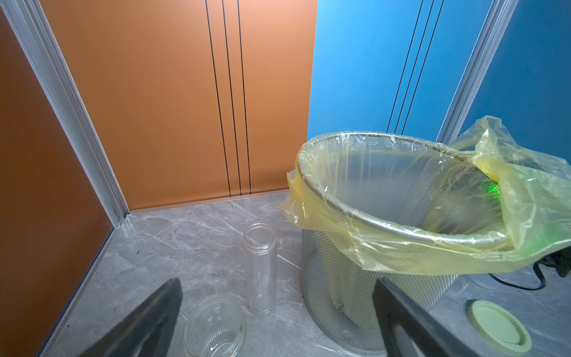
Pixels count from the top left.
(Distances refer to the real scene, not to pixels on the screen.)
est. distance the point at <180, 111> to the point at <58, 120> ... 255 millimeters.
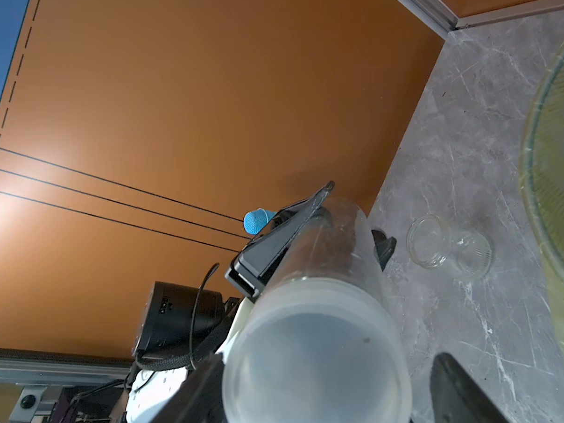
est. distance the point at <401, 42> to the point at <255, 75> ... 376 millimeters.
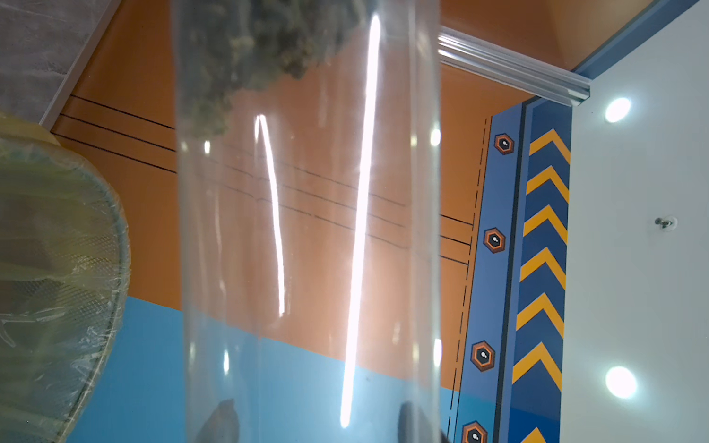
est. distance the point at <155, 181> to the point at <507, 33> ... 714 millimeters.
